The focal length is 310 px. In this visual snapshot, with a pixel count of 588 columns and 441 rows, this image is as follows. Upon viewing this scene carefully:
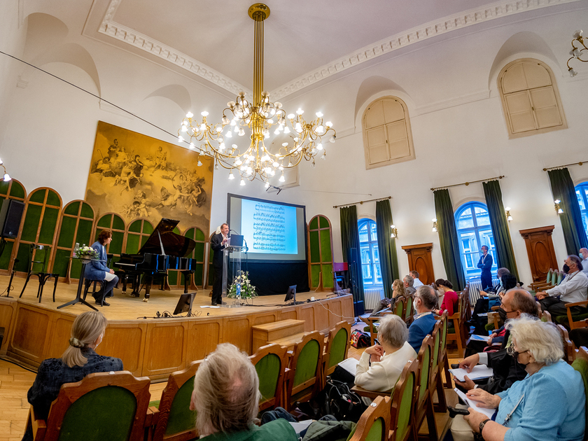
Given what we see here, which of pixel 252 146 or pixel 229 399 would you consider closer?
pixel 229 399

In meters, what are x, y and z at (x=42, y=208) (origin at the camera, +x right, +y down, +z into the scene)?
(-5.66, -0.26, 6.73)

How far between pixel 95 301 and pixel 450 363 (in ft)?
17.3

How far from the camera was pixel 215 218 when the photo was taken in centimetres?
979

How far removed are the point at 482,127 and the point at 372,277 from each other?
5426 mm

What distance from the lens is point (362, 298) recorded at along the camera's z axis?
31.6 feet

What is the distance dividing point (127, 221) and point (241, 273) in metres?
4.08

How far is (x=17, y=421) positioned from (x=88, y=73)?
27.5ft

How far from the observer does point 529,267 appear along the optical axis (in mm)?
8102

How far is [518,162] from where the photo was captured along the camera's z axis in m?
8.67

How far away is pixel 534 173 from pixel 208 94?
31.7 feet

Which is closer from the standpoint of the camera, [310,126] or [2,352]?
[2,352]

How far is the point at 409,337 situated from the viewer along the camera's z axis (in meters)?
2.89

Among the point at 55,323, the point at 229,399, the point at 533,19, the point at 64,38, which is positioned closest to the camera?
the point at 229,399

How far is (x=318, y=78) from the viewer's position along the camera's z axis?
10.3 m

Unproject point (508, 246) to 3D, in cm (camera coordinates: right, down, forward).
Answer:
(545, 65, 824)

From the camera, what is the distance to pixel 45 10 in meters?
6.37

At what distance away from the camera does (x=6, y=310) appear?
3.89 metres

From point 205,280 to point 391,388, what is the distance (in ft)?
25.2

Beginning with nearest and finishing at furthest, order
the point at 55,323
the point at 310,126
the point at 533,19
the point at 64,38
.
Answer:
1. the point at 55,323
2. the point at 310,126
3. the point at 64,38
4. the point at 533,19

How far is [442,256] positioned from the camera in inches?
352

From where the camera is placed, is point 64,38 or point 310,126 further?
point 64,38

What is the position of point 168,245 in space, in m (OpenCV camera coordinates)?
(-2.41, 0.47, 5.83)
